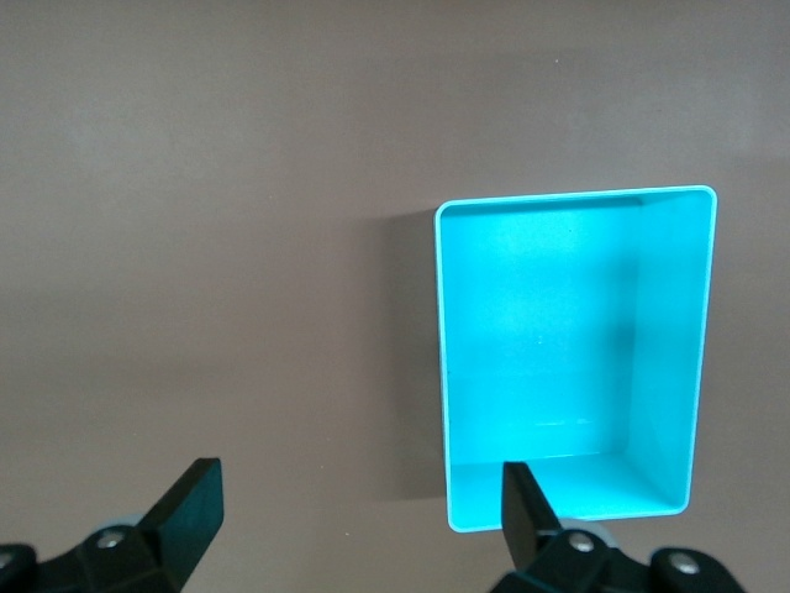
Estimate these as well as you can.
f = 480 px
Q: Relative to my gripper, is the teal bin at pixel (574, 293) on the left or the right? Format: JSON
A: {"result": "right"}
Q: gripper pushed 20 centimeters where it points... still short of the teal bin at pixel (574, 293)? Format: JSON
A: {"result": true}
